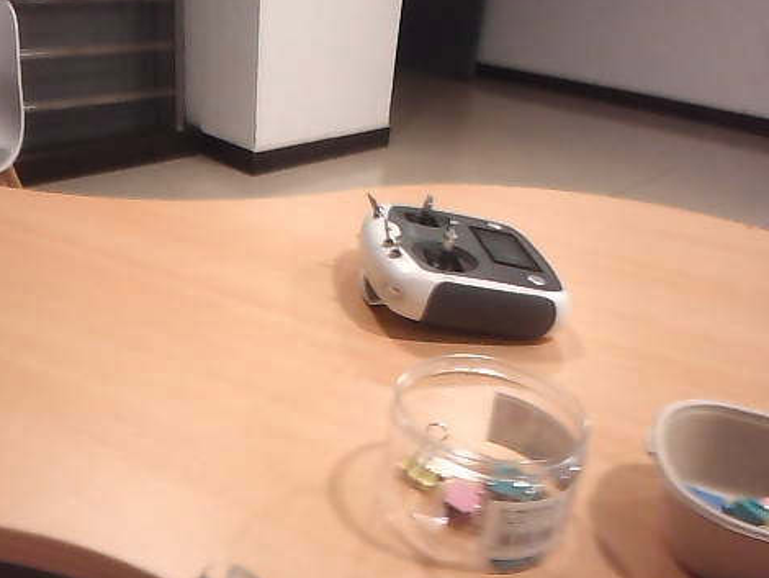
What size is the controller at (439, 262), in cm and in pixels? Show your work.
Real span ≈ 16.2 cm
Endpoints: (360, 243), (566, 295)
Span in the image = √((566 - 360)² + (295 - 243)²) = 212 px
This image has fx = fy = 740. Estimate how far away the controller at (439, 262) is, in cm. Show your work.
Depth = focal length × real span / span in the image = 740 × 16.2 / 212 = 56.5 cm
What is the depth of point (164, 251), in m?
0.670
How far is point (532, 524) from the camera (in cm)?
36.2
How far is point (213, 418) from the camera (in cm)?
45.4
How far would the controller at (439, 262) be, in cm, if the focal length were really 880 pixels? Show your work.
Depth = focal length × real span / span in the image = 880 × 16.2 / 212 = 67.2 cm
